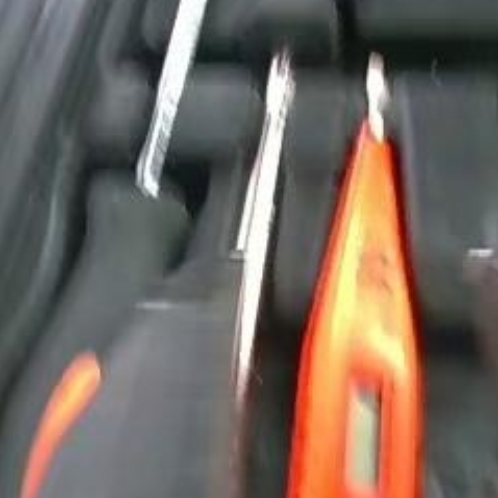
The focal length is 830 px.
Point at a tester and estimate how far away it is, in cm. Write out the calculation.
Position in the image: (346, 424)
Edge pixels: (298, 381), (420, 389)
Apparent size = sqrt((420 - 298)**2 + (389 - 381)**2) = 122 px
Real size ~ 1.8 cm
Distance = focal length * real size / apparent size = 830 * 1.8 / 122 = 12.2 cm
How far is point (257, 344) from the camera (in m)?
0.14
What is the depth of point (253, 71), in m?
0.17
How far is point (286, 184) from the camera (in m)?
0.15
